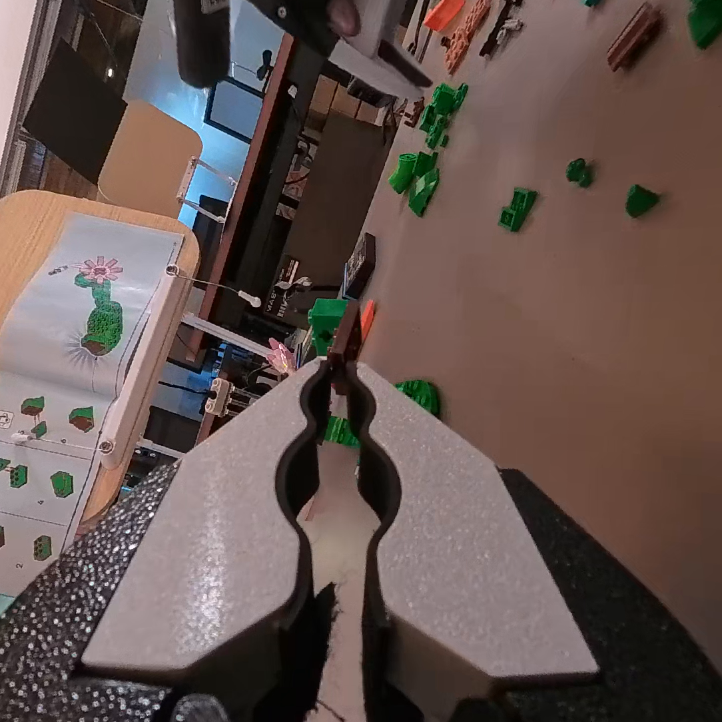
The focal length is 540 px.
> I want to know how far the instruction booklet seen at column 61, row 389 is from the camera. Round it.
49 cm
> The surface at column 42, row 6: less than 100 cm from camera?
no
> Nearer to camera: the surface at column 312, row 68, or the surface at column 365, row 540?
the surface at column 365, row 540
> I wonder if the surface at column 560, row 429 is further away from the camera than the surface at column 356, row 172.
no
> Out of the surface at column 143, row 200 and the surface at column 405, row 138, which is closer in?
the surface at column 405, row 138
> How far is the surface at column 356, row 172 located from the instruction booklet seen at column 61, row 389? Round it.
41 cm
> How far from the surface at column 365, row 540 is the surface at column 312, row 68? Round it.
179 cm
